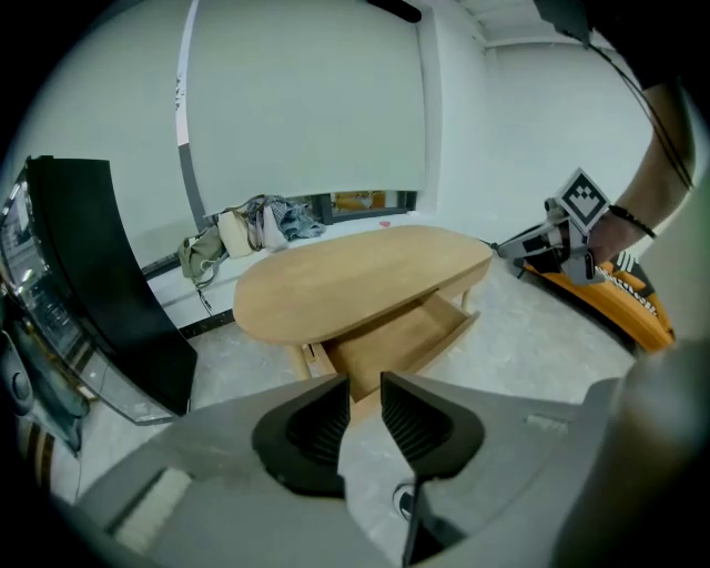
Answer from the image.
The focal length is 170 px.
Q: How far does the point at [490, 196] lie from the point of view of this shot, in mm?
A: About 1502 millimetres from the camera.
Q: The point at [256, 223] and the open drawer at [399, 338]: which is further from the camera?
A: The point at [256, 223] is the more distant one.
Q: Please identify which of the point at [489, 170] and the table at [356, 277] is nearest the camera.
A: The closer one is the table at [356, 277].
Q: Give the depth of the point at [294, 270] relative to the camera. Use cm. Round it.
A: Close to 47 centimetres.
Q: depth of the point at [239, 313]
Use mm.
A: Maybe 312 millimetres.
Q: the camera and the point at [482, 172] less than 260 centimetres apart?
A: yes
